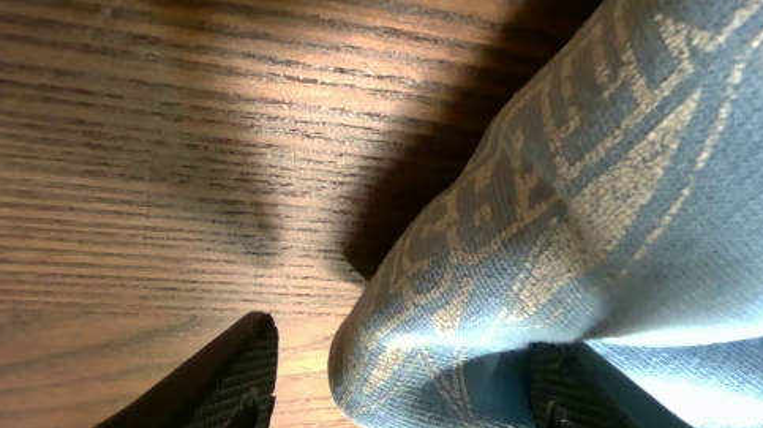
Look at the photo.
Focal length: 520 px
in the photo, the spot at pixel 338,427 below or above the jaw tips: Below.
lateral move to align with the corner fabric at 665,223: Right: 4 centimetres.
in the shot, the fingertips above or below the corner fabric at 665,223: Below.
